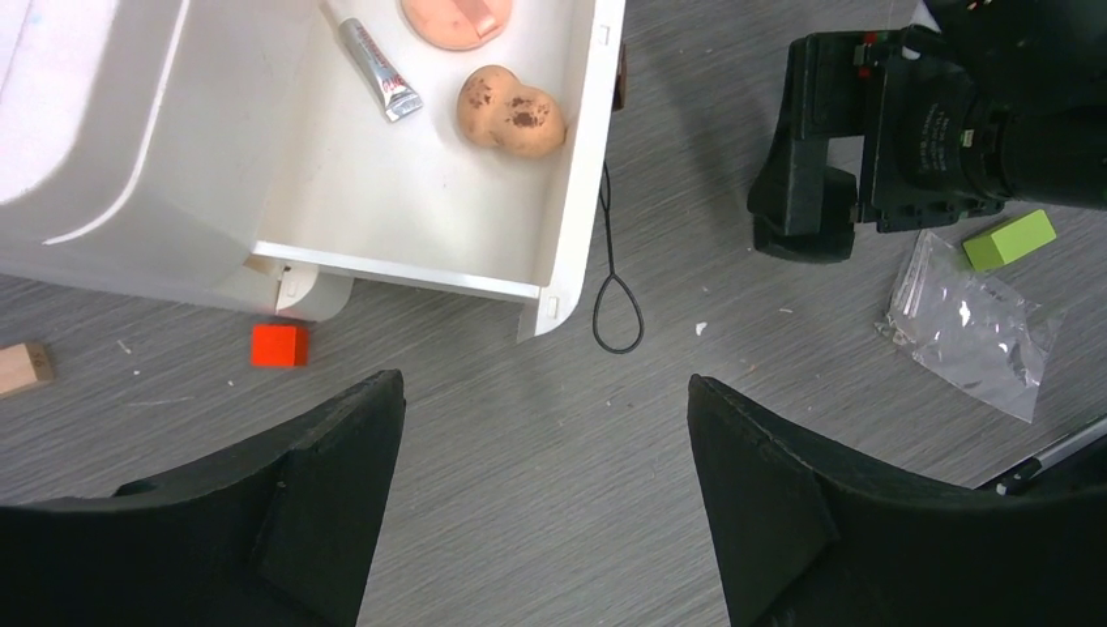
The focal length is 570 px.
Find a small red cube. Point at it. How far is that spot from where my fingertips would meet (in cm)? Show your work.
Where the fingertips would meet: at (543, 385), depth ≈ 14.9 cm
Small red cube: at (278, 352), depth ≈ 33.3 cm
Ahead = object depth - fingertip depth = 33.3 - 14.9 = 18.4 cm
Right of the fingertips ≈ -16.0 cm
Down from the fingertips ≈ 0.3 cm
Distance = √(ahead² + right² + down²) = √(18.4² + (-16.0)² + 0.3²) = 24.4 cm
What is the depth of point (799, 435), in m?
0.10
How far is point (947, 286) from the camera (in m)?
0.41
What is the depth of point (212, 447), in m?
0.34
